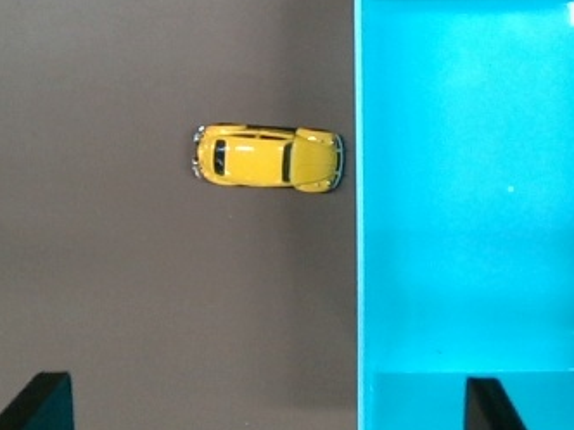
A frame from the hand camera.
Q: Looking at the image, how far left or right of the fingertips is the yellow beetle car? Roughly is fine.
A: left: 5 centimetres
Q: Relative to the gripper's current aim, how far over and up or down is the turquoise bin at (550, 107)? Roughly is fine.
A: right: 19 centimetres, then up: 5 centimetres
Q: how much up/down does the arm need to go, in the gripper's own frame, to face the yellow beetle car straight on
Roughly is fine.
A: up: 2 centimetres
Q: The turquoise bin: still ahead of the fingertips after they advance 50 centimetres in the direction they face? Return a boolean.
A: false
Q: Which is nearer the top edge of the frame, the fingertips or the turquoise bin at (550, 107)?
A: the turquoise bin at (550, 107)
